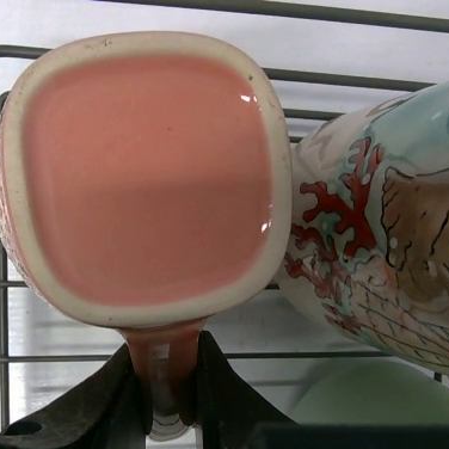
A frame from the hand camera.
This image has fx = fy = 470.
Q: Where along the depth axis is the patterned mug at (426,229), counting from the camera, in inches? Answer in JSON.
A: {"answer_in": 3.8}
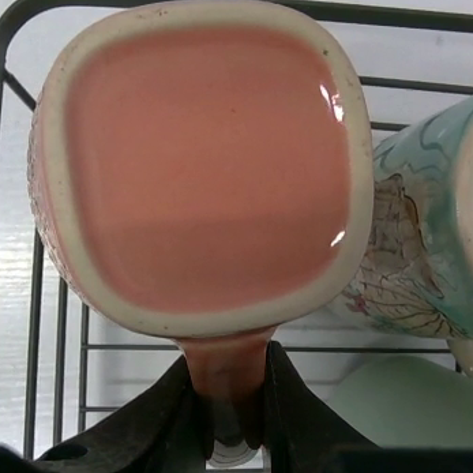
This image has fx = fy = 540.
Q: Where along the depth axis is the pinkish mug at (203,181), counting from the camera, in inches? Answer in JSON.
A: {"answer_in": 3.6}
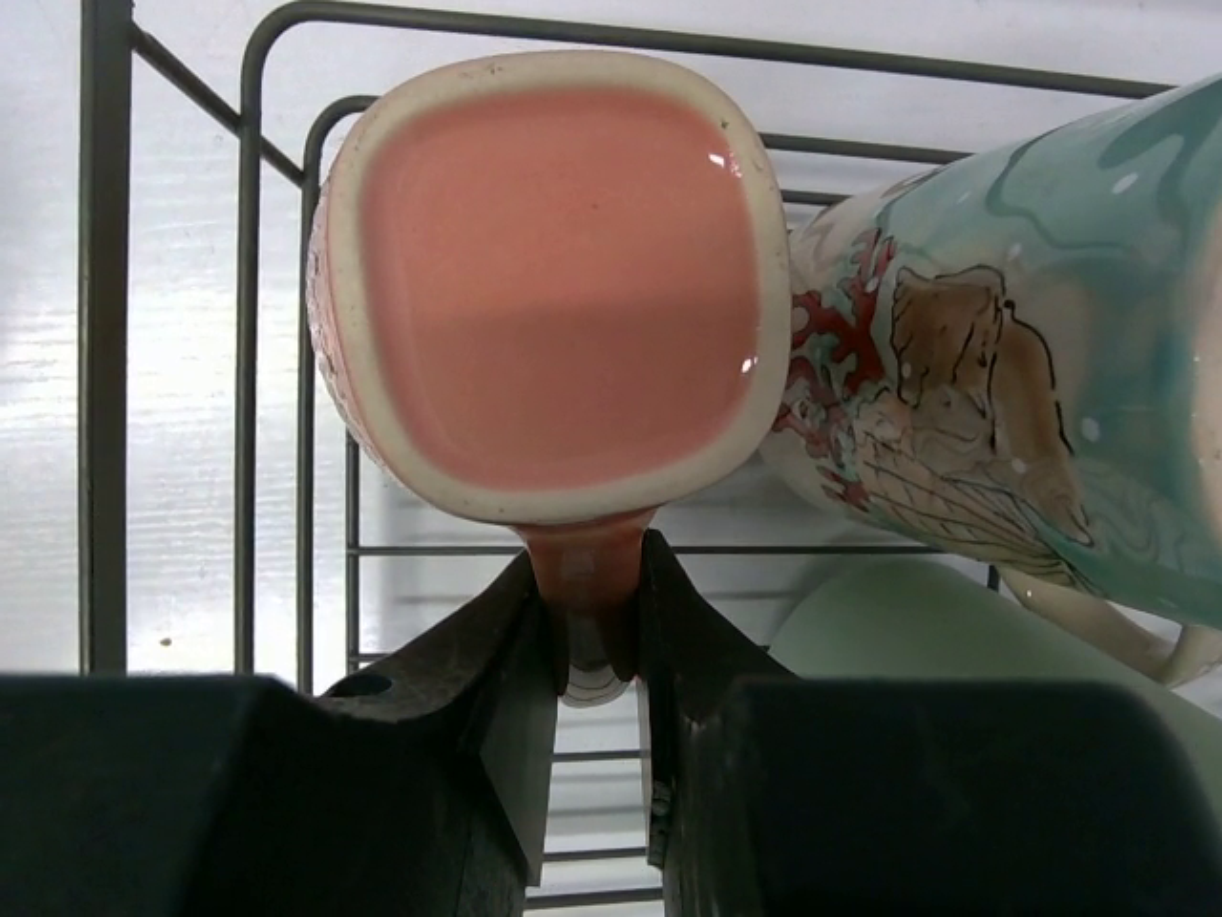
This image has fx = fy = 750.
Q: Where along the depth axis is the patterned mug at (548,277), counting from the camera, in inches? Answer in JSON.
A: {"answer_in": 3.5}
